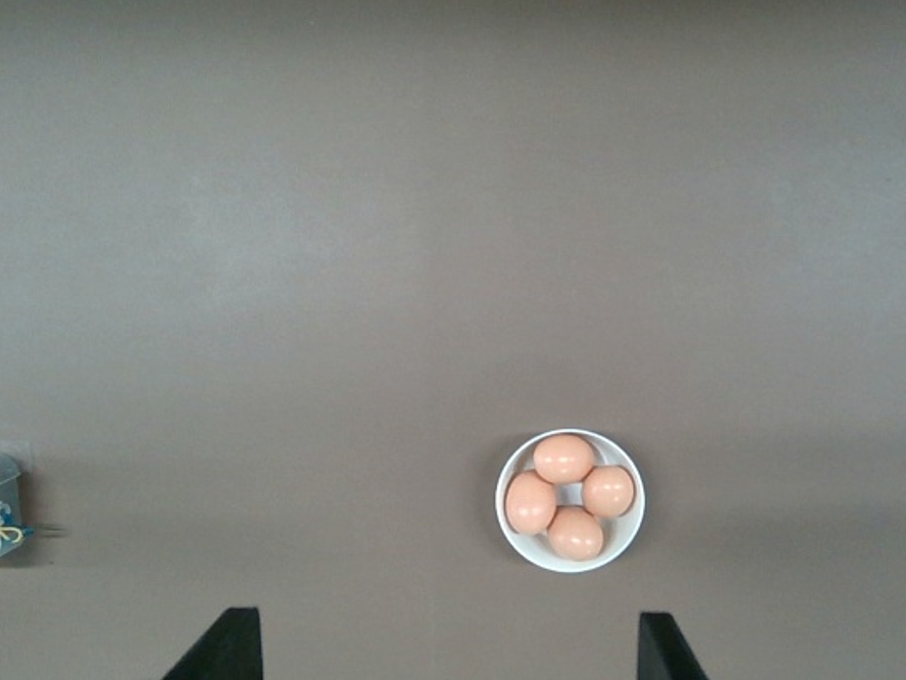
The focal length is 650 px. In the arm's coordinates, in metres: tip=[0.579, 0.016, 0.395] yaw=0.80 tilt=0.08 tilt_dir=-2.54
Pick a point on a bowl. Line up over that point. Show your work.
Bowl: pixel (620, 529)
Going straight down, the gripper lands at: (515, 413)
Offset right in the picture ≈ 0.087 m
Offset up in the picture ≈ -0.091 m
Picture right, in the arm's axes = (cos(yaw), sin(yaw)) = (cos(0.80), sin(0.80)) = (0.697, 0.717)
Picture up, in the arm's axes = (-sin(yaw), cos(yaw)) = (-0.717, 0.697)
Move = offset right × picture right + offset up × picture up = 0.087 × (0.697, 0.717) + (-0.091) × (-0.717, 0.697) = (0.126, -0.001) m
Goal = tip + move = (0.579, 0.016) + (0.126, -0.001) = (0.705, 0.015) m
Distance to move = √(0.126² + (-0.001)²) = 0.126 m
Already lined up (within 0.02 m)? 0.126 ≥ 0.02, so no
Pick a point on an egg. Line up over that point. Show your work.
Egg: pixel (562, 456)
Going straight down, the gripper lands at: (515, 413)
Offset right in the picture ≈ 0.038 m
Offset up in the picture ≈ -0.028 m
Picture right, in the arm's axes = (cos(yaw), sin(yaw)) = (cos(0.80), sin(0.80)) = (0.697, 0.717)
Picture up, in the arm's axes = (-sin(yaw), cos(yaw)) = (-0.717, 0.697)
Move = offset right × picture right + offset up × picture up = 0.038 × (0.697, 0.717) + (-0.028) × (-0.717, 0.697) = (0.047, 0.008) m
Goal = tip + move = (0.579, 0.016) + (0.047, 0.008) = (0.626, 0.024) m
Distance to move = √(0.047² + 0.008²) = 0.048 m
Already lined up (within 0.02 m)? 0.048 ≥ 0.02, so no
